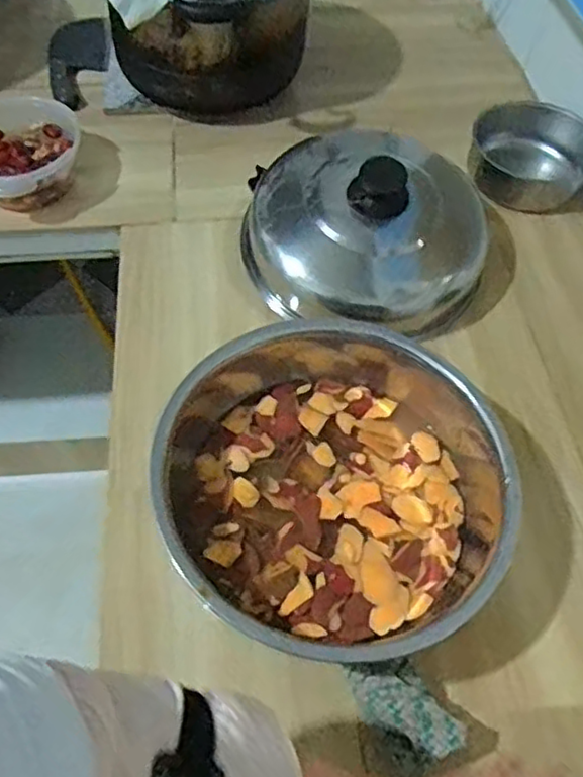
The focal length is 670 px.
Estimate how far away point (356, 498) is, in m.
0.514
